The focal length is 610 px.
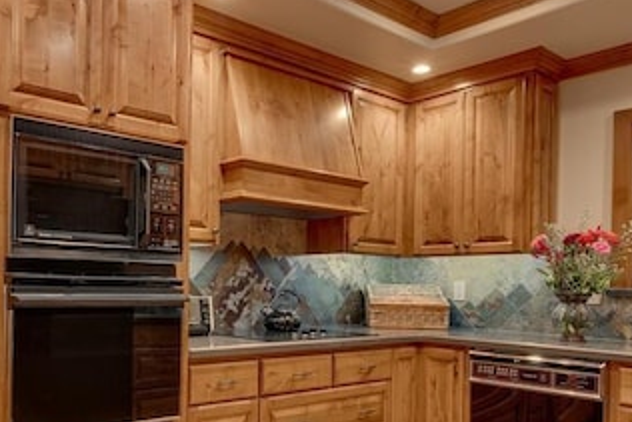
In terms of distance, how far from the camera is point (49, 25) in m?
2.08

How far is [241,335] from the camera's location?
321cm

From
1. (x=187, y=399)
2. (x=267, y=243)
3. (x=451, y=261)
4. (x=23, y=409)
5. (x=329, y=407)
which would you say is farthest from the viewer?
(x=451, y=261)

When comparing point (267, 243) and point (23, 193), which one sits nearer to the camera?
point (23, 193)

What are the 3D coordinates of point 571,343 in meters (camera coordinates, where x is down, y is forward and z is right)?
(0.70, 3.41, 1.29)

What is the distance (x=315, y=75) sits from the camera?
3.70m

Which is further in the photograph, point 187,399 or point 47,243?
point 187,399

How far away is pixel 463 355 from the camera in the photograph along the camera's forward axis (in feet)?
11.3

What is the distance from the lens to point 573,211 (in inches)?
155

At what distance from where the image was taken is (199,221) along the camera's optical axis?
294cm

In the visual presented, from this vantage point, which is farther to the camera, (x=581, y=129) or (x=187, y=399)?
(x=581, y=129)

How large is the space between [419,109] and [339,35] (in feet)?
3.48

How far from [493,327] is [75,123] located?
302 cm

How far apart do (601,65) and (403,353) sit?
197 cm

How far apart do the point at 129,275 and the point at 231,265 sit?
4.21 ft

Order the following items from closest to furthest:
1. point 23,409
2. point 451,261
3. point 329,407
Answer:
1. point 23,409
2. point 329,407
3. point 451,261

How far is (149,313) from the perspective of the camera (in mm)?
2216

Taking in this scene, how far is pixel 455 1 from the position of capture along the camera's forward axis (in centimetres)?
354

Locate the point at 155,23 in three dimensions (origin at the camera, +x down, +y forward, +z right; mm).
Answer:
(-729, 2416, -638)

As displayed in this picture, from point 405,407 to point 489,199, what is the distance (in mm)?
1344

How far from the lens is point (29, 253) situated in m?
1.90

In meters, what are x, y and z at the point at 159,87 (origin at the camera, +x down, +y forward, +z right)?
(-0.48, 2.39, -0.62)

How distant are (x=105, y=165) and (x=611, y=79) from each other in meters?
3.02
